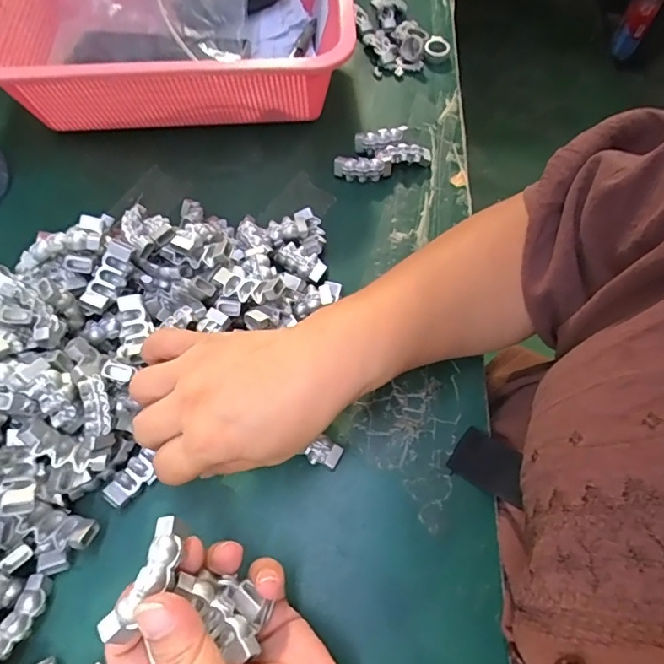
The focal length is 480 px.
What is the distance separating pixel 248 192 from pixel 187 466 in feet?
0.816

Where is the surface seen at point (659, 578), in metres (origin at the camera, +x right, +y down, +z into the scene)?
(0.124, 0.093, 0.176)

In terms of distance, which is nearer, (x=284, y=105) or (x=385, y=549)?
(x=385, y=549)

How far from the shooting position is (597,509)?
0.644ft

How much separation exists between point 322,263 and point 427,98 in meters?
0.224

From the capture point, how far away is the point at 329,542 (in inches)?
11.50

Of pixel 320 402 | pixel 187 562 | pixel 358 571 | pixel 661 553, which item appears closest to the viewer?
pixel 661 553

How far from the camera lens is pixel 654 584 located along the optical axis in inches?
6.98

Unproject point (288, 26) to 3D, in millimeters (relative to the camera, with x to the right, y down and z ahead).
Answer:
(-41, -294, 462)

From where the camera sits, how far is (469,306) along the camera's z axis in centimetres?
29.5

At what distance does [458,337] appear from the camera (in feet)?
0.993

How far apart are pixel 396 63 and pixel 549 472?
41.8 cm

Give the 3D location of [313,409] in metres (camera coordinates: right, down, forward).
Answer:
(-0.009, 0.040, 0.253)

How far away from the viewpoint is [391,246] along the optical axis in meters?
0.385

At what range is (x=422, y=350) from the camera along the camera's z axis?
0.954 ft

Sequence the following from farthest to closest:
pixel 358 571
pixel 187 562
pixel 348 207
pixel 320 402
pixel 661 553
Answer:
pixel 348 207
pixel 358 571
pixel 320 402
pixel 187 562
pixel 661 553

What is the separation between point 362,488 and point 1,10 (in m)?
0.476

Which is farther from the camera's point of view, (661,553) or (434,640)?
(434,640)

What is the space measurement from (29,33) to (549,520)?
0.539 metres

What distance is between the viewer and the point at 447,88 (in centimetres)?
46.7

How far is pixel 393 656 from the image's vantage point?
0.264 m

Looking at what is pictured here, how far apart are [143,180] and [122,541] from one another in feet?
0.940

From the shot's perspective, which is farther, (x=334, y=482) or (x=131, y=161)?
(x=131, y=161)
